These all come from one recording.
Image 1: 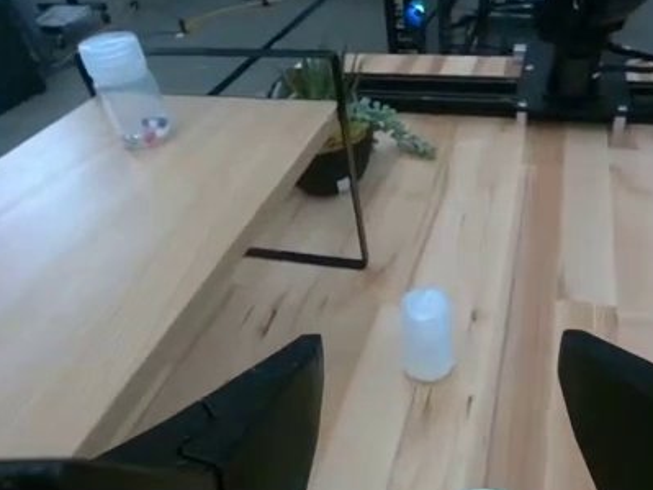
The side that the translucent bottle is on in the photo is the right.
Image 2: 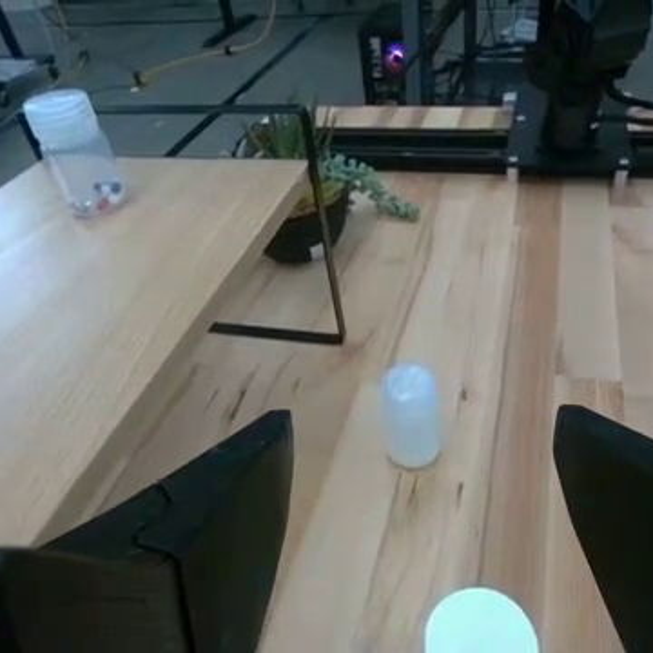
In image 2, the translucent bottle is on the left.
